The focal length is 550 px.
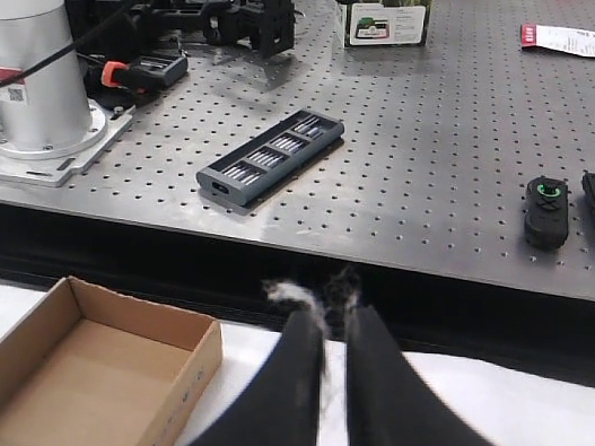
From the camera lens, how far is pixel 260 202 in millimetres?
579

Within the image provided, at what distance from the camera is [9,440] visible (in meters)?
0.43

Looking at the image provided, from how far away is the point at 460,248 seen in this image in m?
0.53

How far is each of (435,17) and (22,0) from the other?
0.77 meters

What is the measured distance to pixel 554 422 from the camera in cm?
44.5

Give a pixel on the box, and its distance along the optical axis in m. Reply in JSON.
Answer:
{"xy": [182, 398], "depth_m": 0.431}

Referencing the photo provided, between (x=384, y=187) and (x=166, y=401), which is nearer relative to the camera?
(x=166, y=401)

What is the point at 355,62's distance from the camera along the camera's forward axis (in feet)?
2.87

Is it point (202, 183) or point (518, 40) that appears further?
point (518, 40)

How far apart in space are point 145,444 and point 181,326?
111mm

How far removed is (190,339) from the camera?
0.49 m

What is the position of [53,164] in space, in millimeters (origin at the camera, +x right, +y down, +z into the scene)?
(-263, -64, 614)

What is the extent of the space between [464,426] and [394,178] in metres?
0.56

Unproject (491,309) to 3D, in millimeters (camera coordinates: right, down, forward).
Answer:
(181, 81, 507)

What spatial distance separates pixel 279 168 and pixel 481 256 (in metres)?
0.23

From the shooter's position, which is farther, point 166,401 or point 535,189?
point 535,189

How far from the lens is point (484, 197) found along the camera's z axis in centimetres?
59.4

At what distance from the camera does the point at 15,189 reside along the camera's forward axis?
0.59 meters
